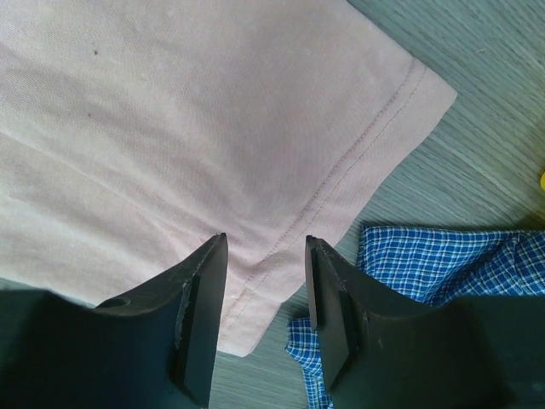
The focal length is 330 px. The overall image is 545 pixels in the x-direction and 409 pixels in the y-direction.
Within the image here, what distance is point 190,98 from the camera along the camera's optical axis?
156mm

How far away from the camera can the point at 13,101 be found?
0.149 m

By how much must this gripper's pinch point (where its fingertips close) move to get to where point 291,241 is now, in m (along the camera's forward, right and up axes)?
(0.040, 0.013, -0.003)

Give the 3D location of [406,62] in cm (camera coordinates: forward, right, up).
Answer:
(15.6, 6.3, 6.7)

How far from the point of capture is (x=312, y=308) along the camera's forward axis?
0.140 meters

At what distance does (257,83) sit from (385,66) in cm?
6.1

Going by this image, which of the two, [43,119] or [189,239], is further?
[189,239]

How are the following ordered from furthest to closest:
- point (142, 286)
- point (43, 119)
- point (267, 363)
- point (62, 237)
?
point (267, 363)
point (62, 237)
point (43, 119)
point (142, 286)

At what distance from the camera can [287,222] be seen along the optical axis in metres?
0.188

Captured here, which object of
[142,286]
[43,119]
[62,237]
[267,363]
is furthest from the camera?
[267,363]

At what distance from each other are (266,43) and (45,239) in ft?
0.513

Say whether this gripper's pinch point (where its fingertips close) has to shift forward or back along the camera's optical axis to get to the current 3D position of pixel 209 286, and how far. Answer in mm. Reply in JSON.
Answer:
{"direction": "back", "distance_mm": 43}

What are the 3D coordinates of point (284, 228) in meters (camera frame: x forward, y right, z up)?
(0.189, 0.006, -0.014)

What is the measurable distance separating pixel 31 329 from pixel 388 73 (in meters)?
0.166

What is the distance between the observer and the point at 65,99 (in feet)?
0.495

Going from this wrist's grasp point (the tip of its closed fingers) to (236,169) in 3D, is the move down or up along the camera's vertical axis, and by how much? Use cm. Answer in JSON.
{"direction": "up", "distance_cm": 3.6}

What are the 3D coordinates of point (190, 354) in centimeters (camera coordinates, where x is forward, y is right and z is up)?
(8.3, -2.1, -3.7)

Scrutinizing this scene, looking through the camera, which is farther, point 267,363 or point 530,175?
point 267,363

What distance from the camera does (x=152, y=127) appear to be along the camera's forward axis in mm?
161

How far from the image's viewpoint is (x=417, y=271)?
0.208 m

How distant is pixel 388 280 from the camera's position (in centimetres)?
20.7

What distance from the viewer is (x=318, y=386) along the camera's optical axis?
0.853ft

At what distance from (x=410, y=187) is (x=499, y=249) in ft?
0.238

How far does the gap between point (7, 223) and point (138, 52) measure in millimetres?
118

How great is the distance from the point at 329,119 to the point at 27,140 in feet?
0.481

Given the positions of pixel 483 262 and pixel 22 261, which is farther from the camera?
pixel 483 262

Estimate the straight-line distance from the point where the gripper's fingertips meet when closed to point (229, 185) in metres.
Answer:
0.046
